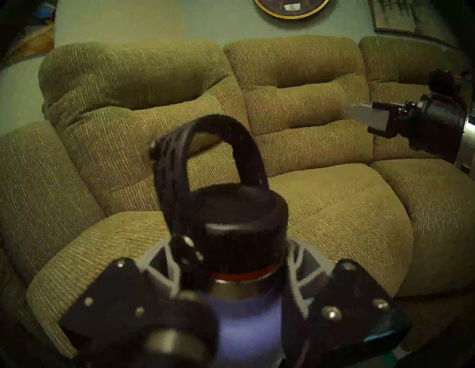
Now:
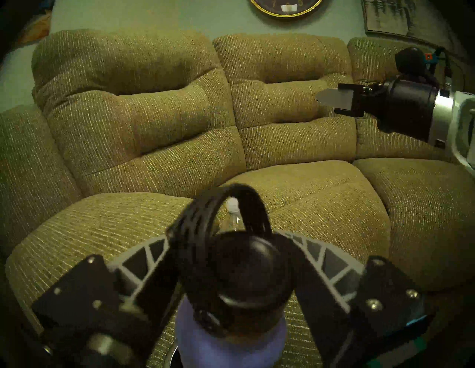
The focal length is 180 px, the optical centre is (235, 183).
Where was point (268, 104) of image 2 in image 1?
[282, 110]
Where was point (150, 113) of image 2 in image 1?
[167, 127]
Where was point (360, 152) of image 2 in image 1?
[378, 154]
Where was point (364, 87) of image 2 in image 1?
[399, 108]
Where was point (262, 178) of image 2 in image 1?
[281, 185]
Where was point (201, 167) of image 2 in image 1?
[219, 178]
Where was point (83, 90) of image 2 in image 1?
[97, 107]
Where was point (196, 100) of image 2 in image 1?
[211, 111]
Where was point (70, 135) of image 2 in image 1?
[87, 154]
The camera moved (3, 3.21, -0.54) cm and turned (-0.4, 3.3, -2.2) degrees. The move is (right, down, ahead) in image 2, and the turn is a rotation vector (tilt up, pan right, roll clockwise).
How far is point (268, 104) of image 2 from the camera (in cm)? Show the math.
In image 1: (282, 110)
Lens distortion: small
Without the rotation = (282, 110) rotated by (0.4, -3.3, 2.2) degrees = (274, 111)
Parallax in y = 111 - 104 = 7 px, too small to triangulate
Depth ≈ 81.2 cm
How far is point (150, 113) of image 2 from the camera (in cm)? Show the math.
In image 1: (167, 127)
Lens distortion: small
Without the rotation = (167, 127) rotated by (0.4, -3.3, 2.2) degrees = (157, 121)
Parallax in y = 121 - 113 = 8 px, too small to triangulate
Depth ≈ 54.3 cm
